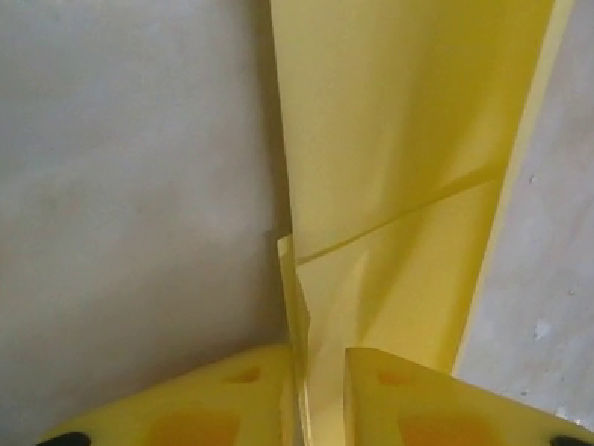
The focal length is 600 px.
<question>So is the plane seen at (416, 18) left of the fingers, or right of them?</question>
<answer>Right</answer>
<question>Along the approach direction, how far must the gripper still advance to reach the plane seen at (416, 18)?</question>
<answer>2.8 cm</answer>
